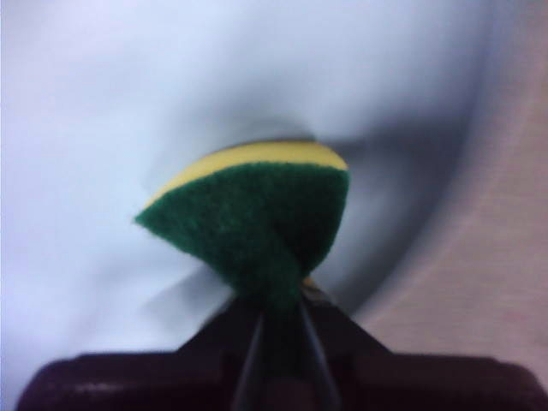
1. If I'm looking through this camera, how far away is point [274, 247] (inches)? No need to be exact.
approximately 5in
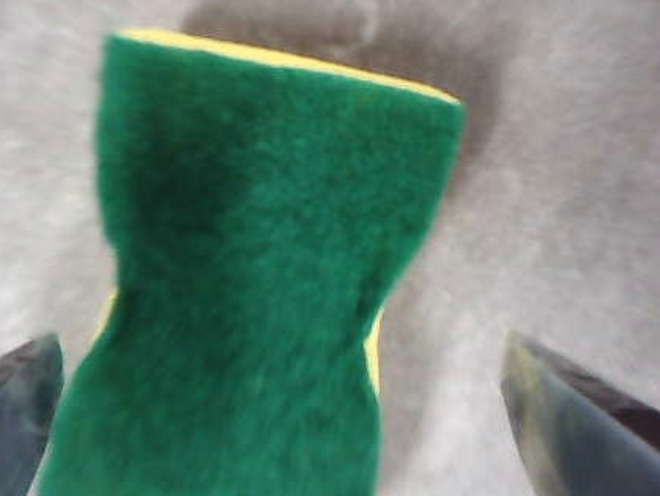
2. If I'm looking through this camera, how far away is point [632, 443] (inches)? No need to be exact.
approximately 4in
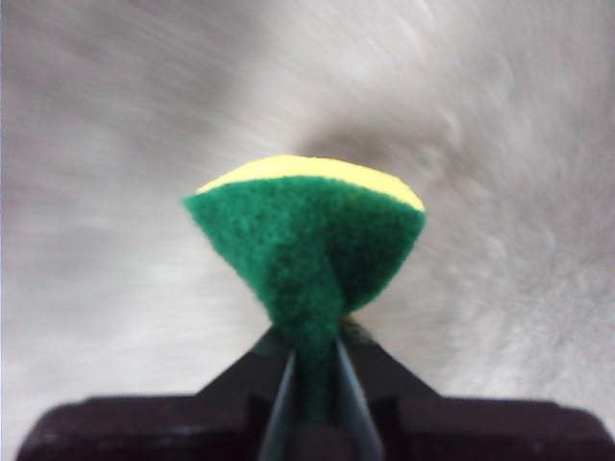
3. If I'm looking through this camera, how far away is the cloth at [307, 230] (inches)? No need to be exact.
approximately 4in
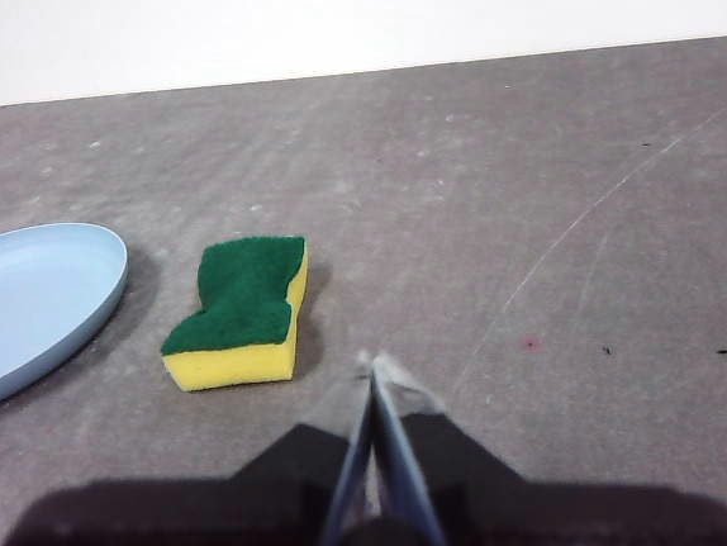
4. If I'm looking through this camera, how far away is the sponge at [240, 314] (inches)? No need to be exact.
approximately 12in
